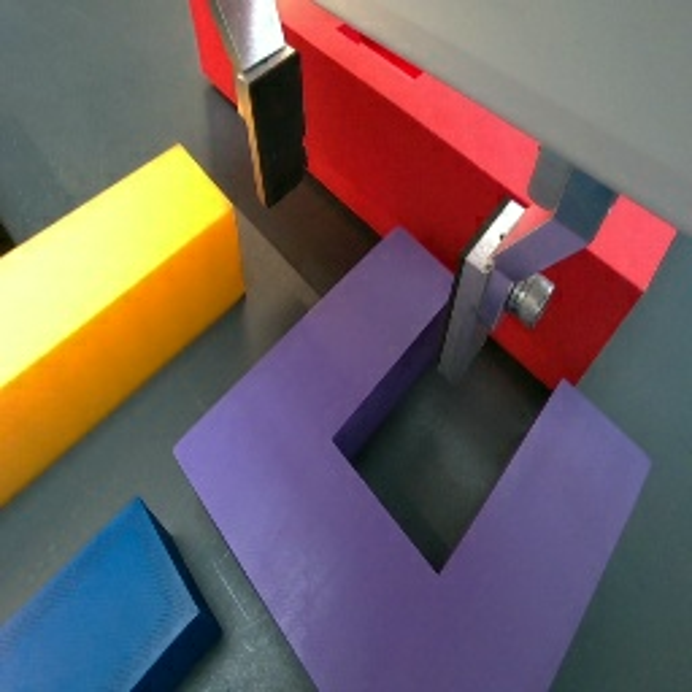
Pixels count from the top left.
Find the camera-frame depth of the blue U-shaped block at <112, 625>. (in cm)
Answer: 10.0 centimetres.
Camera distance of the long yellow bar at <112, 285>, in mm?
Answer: 135 millimetres.
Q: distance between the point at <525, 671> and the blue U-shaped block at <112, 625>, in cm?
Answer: 9.9 centimetres.
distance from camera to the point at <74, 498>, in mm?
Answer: 142 millimetres.
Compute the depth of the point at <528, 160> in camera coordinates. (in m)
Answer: 0.140 metres.
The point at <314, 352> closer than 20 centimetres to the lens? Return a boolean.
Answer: True
